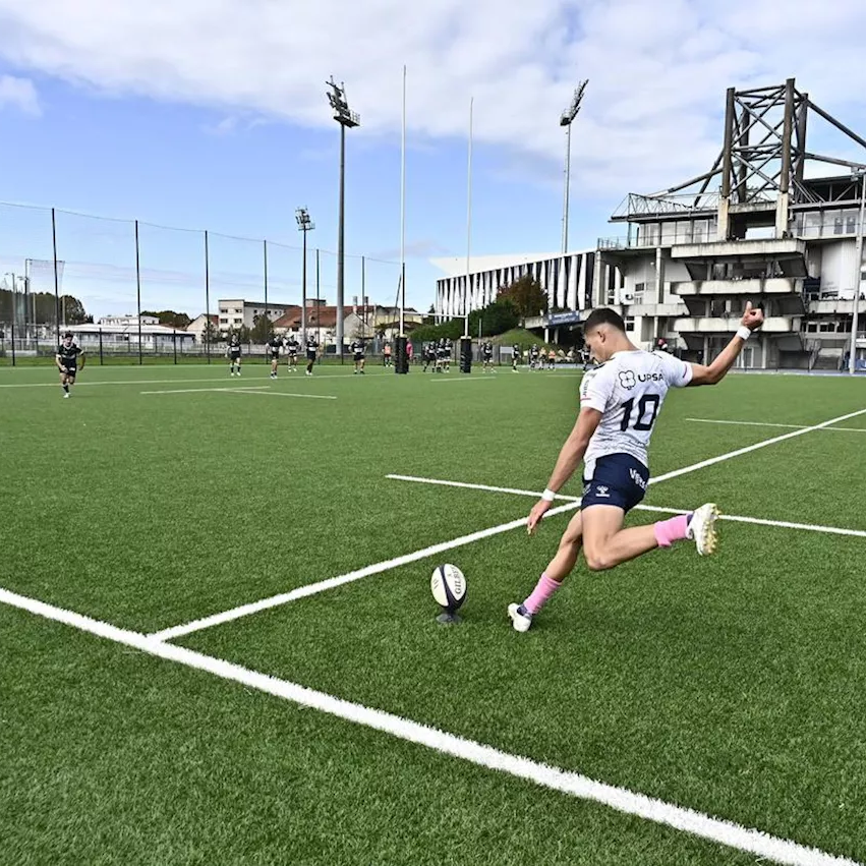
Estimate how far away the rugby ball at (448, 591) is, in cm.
455.1
